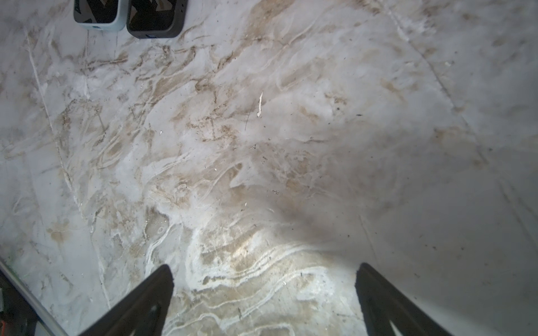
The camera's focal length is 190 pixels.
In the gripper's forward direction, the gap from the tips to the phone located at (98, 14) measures 0.212 m.
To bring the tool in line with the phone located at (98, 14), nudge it left.
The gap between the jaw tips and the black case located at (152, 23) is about 0.238 m.
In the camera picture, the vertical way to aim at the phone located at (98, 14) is up.
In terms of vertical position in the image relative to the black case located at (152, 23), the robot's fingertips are further down.
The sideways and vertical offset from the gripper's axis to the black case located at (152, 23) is 0.112 m left and 0.123 m up.
